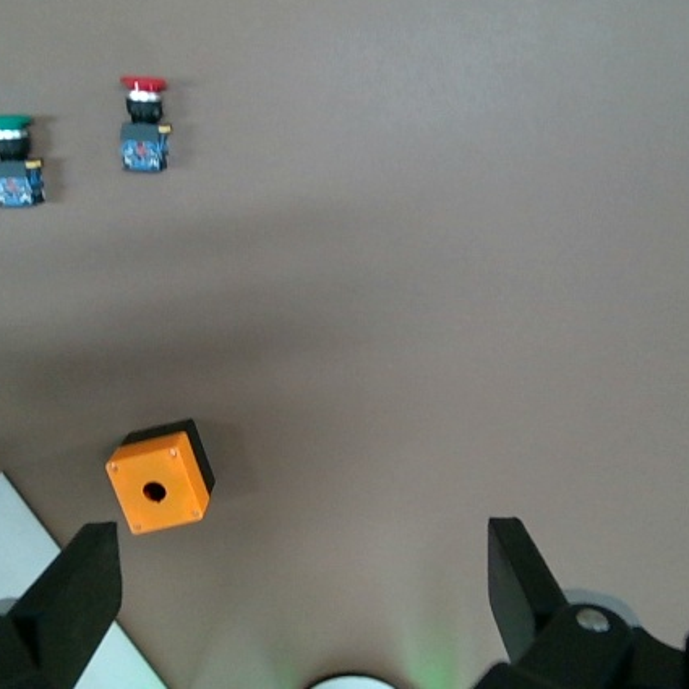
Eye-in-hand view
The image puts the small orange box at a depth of 23 inches.
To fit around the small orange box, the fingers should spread 4 inches.
